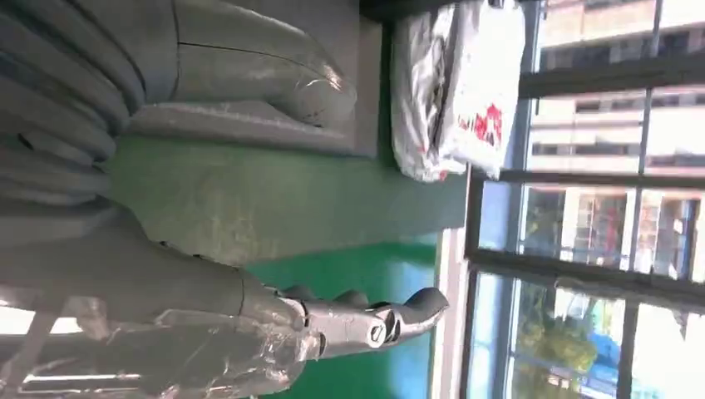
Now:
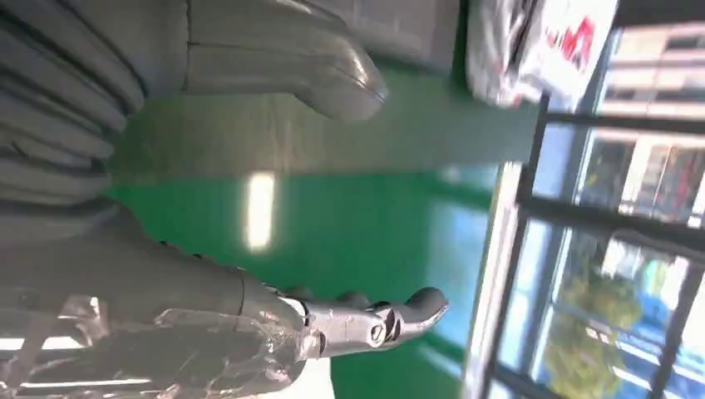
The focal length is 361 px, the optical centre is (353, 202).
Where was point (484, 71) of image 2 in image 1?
[408, 153]
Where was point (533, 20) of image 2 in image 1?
[445, 110]
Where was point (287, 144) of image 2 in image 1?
[217, 239]
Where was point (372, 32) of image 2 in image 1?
[296, 132]
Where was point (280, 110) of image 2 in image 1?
[209, 208]
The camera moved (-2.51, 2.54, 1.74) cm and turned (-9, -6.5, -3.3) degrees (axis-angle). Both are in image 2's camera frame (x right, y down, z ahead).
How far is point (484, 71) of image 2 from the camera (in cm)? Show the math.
In image 1: (408, 153)
Lens distortion: small
Without the rotation = (408, 153) rotated by (9, 6.5, 3.3) degrees = (458, 96)
Disparity in x = 458 - 484 = -26 px
Pixels from centre = 458 - 353 = 105 px
Depth = (focal length * move right - pixels from centre * move ahead) / disparity = (361 * (-2.51) - 105 * 1.74) / (-26) = (-906.11 - 182.7) / (-26) = -1088.81 / (-26) = 41.9 cm
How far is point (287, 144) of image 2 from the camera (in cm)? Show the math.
In image 1: (217, 239)
Lens distortion: small
Without the rotation = (217, 239) rotated by (9, 6.5, 3.3) degrees = (262, 175)
Disparity in y = 175 - 144 = 31 px
Pixels from centre = 175 - 202 = -27 px
Depth = (focal length * move down - pixels from centre * move ahead) / disparity = (361 * 2.54 - (-27) * 1.74) / 31 = (916.94 - (-46.98)) / 31 = 963.92 / 31 = 31.1 cm
